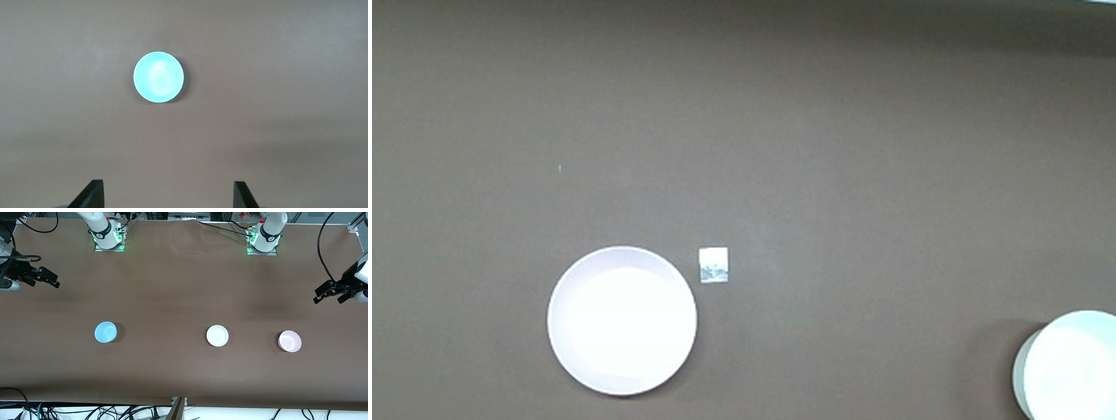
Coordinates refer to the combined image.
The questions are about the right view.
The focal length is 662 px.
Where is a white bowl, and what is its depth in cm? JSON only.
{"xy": [1085, 381], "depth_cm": 58.6}
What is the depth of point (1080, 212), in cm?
60.1
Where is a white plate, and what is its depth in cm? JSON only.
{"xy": [623, 319], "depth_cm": 57.2}
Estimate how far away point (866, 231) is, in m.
0.588
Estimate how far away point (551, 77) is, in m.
0.578
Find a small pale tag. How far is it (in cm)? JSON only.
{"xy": [715, 267], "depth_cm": 58.0}
